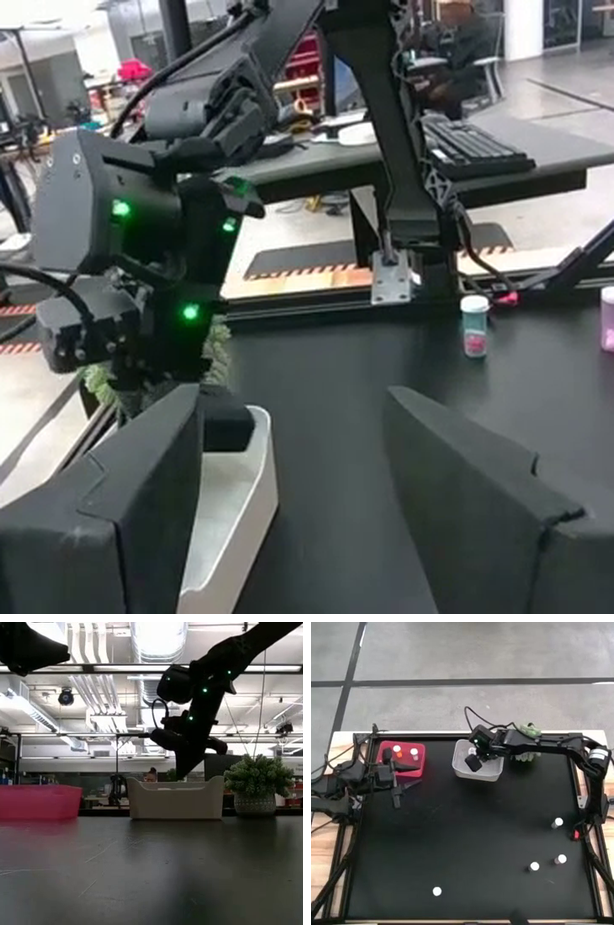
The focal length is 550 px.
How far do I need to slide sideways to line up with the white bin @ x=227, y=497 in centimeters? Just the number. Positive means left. 2.7
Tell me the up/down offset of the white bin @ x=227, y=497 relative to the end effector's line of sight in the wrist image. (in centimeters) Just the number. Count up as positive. -25.7
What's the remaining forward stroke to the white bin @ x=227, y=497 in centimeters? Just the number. 29.6
